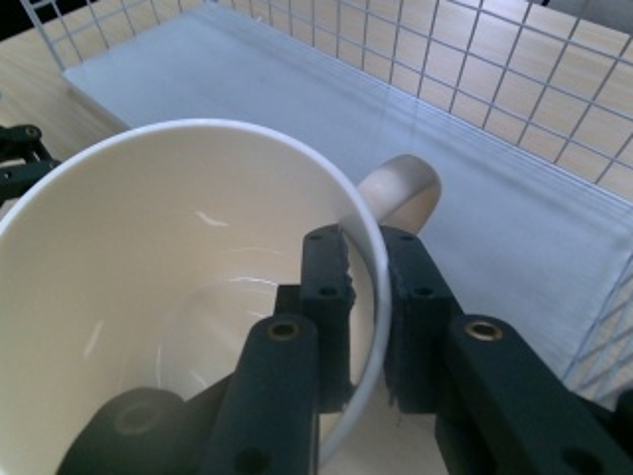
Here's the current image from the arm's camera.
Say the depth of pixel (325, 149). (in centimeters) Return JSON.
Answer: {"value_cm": 27.7}
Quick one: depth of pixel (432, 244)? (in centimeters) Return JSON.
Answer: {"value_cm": 23.0}
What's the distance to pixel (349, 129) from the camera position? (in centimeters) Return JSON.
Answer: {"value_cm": 28.7}
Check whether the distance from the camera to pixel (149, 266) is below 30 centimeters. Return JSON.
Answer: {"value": true}
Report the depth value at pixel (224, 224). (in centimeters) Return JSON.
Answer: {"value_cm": 16.9}
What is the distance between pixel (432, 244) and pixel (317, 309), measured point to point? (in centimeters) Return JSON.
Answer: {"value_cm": 16.7}
